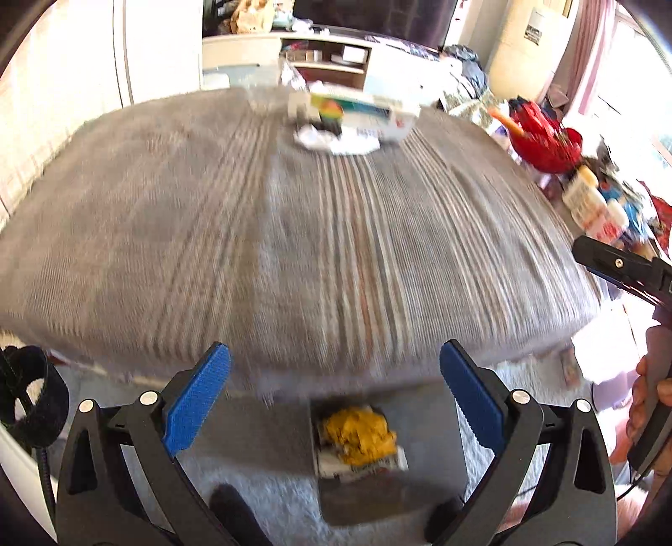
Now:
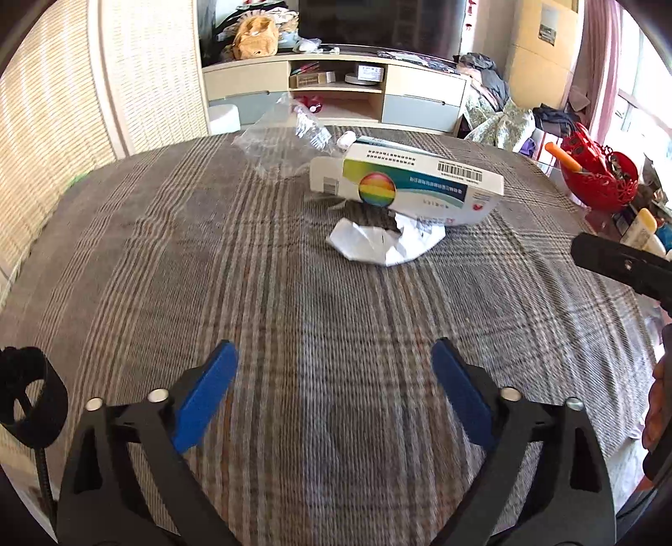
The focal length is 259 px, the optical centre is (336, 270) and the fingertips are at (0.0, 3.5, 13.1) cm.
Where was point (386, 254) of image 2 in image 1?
[332, 145]
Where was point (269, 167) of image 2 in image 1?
[260, 102]
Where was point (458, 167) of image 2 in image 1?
[387, 99]
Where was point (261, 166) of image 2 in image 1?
[254, 102]
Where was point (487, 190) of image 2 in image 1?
[405, 111]
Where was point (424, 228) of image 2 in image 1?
[362, 136]
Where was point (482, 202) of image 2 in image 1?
[404, 122]
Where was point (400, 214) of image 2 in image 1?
[345, 126]
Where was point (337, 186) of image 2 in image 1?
[305, 111]
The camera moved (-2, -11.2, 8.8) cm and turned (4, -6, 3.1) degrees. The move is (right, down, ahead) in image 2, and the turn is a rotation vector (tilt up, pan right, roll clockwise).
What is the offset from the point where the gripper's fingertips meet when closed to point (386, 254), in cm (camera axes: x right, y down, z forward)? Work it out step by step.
Same point in image 1: (332, 145)
Lens distortion: too large to triangulate
Depth by eye: about 19.1 cm
Right of the camera = (x - centre x) * depth / focal length = (386 - 336) * 19.1 / 259 = 3.7 cm
Down from the camera = (y - centre y) * depth / focal length = (254 - 270) * 19.1 / 259 = -1.2 cm
From the fingertips = (right, down, depth) - fingertips = (3.7, -1.2, 19.1) - (0.0, 3.5, 13.1) = (3.7, -4.7, 6.0) cm
Between the fingers? no
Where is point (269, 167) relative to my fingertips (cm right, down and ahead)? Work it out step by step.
Same point in image 1: (260, 102)
Lens distortion: too large to triangulate
Depth by eye: about 24.4 cm
Right of the camera: about -6.9 cm
Down from the camera: about -10.6 cm
From the fingertips = (right, down, depth) - fingertips = (-6.9, -10.6, 24.4) - (0.0, 3.5, 13.1) = (-6.9, -14.1, 11.3) cm
Between the fingers? no
